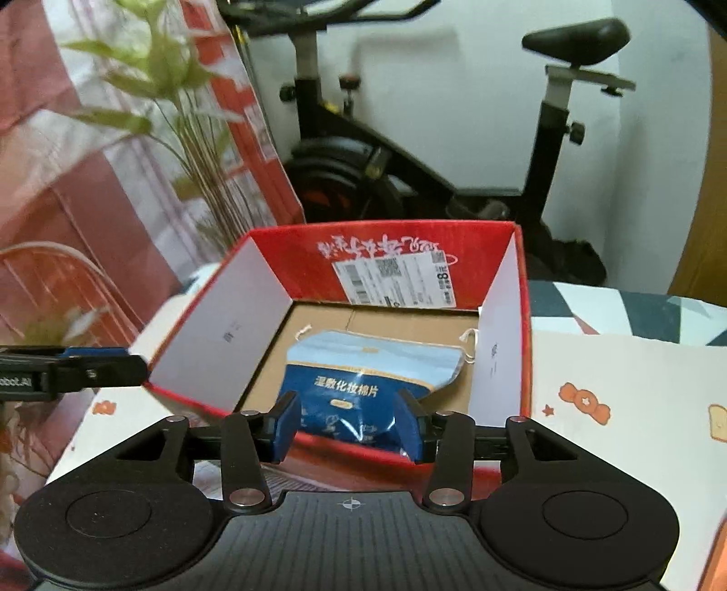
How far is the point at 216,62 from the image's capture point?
517mm

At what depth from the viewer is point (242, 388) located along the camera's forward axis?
374mm

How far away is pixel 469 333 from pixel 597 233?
91.8 centimetres

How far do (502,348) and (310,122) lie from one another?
0.767m

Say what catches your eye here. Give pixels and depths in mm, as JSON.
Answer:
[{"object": "open red box", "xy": [409, 255], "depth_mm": 334}, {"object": "green plant", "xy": [182, 114], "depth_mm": 501}, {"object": "black exercise bike", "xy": [409, 159], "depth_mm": 746}]

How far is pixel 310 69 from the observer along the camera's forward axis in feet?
2.121

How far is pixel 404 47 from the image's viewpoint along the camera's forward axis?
73.2cm

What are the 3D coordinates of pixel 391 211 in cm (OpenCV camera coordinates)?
(10.9, -27.6, 84.9)

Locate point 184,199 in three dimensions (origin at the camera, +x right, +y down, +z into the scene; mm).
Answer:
(-313, -224, 563)

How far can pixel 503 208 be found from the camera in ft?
1.873

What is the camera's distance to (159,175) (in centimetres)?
50.1

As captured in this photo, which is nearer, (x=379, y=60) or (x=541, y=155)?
(x=541, y=155)

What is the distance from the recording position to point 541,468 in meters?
0.065

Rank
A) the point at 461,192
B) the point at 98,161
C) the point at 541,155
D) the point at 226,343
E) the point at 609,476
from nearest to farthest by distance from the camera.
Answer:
the point at 609,476 → the point at 226,343 → the point at 98,161 → the point at 541,155 → the point at 461,192

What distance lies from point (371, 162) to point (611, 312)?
0.635m

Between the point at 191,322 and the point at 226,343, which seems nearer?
the point at 191,322

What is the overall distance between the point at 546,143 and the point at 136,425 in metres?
0.888

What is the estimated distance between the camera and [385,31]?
71.2 cm
